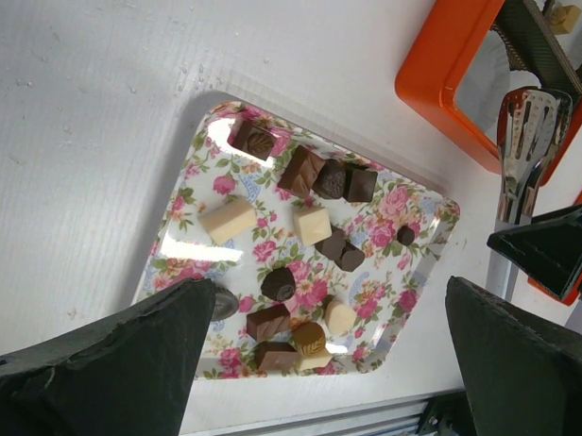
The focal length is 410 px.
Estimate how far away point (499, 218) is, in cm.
36.3
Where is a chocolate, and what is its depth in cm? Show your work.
Position in the image: (305, 164)
Endpoints: (291, 192), (312, 152)
Apparent span = √((312 − 291)² + (192 − 152)²) = 45 px
Real span ≈ 3.4 cm
Depth = focal length × real span / apparent span = 410 × 3.4 / 45 = 31.0 cm
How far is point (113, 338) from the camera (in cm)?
8.7
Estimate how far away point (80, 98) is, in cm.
22.2
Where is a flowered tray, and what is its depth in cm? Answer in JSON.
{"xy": [222, 174], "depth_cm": 28.4}
